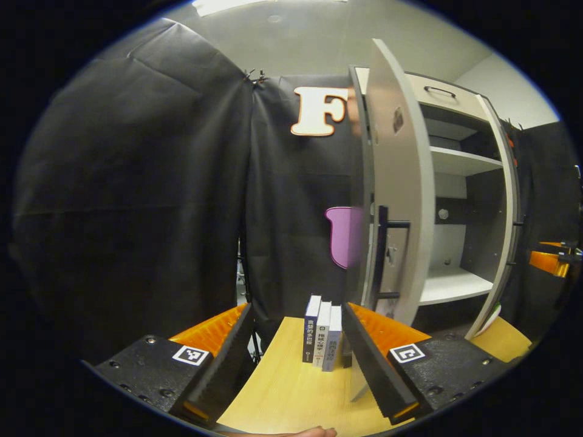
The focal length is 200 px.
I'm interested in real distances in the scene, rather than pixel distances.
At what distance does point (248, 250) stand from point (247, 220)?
0.445ft

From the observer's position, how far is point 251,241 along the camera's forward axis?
756mm

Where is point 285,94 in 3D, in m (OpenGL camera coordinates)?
(-0.030, 0.643, -0.717)

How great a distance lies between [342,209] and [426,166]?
0.580 metres

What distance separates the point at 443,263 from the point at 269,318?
81.3 centimetres

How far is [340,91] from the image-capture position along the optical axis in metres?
0.655

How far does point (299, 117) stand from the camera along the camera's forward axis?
71.2 cm

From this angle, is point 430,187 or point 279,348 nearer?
point 430,187

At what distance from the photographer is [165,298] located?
0.353 metres

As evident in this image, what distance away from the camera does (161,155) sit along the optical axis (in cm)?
34.7

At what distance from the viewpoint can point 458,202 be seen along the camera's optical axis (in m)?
0.553

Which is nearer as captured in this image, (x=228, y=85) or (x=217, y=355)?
(x=217, y=355)

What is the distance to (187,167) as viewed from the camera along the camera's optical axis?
429mm

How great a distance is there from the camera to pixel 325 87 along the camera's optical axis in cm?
67.1

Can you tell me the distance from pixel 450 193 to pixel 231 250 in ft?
2.863

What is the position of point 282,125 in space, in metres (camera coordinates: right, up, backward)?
(-0.040, 0.454, -0.746)

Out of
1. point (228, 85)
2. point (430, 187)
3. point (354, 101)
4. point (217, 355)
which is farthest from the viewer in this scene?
point (228, 85)
